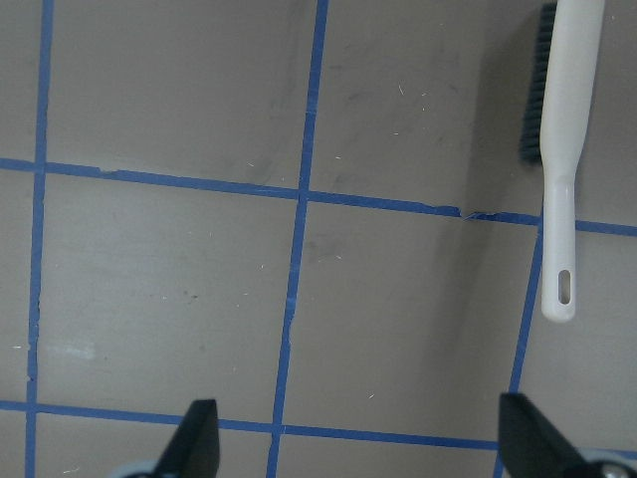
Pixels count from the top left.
Which side would I find the long white plastic brush handle located at [578, 17] on relative to my fingers, left or right?

right

How far is the long white plastic brush handle located at [578, 17] from the tool's pointing line, up or down, in the wrist camera image (centimeters)? Use signs: + is up.

21.4

